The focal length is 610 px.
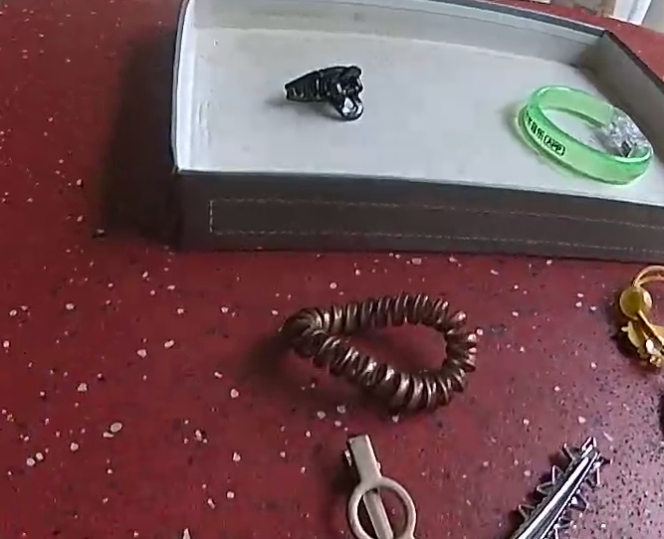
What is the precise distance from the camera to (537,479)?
6.95 inches

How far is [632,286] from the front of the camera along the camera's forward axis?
23.2 cm

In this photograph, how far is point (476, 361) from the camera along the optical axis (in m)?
0.206

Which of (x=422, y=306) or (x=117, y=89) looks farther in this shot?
(x=117, y=89)

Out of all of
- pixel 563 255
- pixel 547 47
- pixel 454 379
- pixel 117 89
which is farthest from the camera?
pixel 547 47

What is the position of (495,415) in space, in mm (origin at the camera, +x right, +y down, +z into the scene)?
(54, 46, 192)

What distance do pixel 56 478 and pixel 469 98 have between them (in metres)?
0.285

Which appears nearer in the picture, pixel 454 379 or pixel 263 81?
pixel 454 379

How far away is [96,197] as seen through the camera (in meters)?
0.243

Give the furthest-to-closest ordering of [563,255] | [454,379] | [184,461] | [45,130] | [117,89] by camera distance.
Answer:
[117,89] > [45,130] > [563,255] > [454,379] > [184,461]

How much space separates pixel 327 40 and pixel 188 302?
8.96 inches

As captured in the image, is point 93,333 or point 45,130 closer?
point 93,333

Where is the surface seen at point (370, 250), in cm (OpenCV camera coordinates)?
(1.5, -0.8, 23.5)

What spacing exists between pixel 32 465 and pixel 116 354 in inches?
1.82

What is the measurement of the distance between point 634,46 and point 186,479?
21.21 inches

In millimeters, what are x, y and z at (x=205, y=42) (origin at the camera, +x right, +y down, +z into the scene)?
(-72, -139, 347)

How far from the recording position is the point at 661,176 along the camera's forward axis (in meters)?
0.317

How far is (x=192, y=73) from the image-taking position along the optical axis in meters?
0.312

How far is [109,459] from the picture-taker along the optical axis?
0.531 ft

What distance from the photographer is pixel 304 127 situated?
0.944ft

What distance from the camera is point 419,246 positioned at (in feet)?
0.777

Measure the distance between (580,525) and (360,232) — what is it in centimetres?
12.8

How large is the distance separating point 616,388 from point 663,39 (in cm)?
49.3
